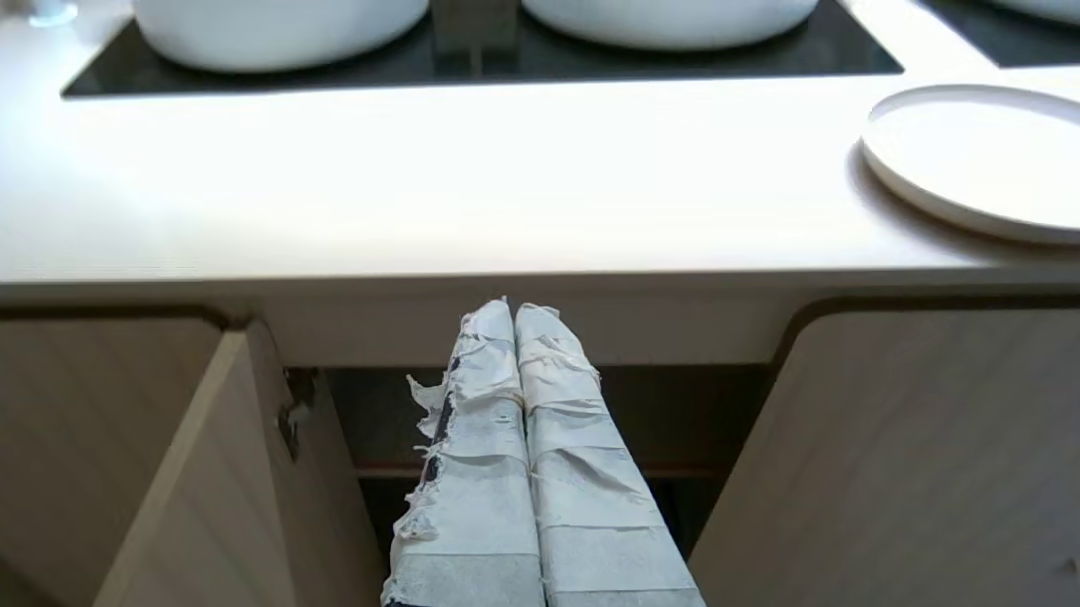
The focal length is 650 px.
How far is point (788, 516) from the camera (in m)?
0.663
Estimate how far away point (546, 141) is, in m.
0.539
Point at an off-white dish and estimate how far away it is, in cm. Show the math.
Location: (225, 36)
Opposite edges: (145, 36), (397, 36)
Span in the image = 397 - 145 = 252 px
True span: about 25.5 cm
Depth = focal length * true span / span in the image = 650 * 25.5 / 252 = 65.8 cm
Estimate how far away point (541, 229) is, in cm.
46.0
